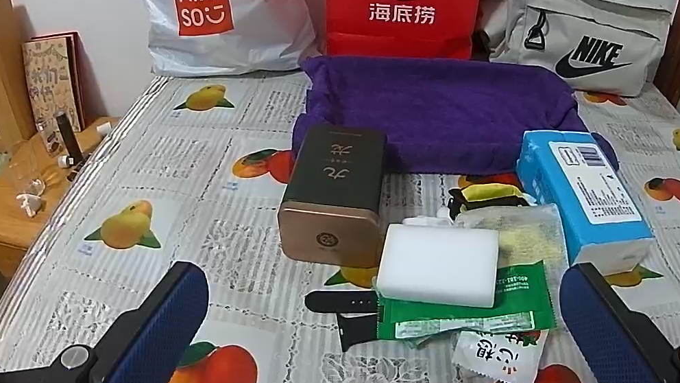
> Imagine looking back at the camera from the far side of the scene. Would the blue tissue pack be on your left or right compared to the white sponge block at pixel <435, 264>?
Left
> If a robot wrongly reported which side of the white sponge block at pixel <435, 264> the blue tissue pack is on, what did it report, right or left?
Left
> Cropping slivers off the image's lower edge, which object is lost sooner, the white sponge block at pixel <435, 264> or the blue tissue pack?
The white sponge block
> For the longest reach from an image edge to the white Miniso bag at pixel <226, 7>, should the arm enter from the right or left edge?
Right
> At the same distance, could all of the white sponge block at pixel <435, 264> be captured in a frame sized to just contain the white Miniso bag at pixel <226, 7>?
Yes
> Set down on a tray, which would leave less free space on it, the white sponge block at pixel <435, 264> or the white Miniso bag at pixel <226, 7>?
The white Miniso bag
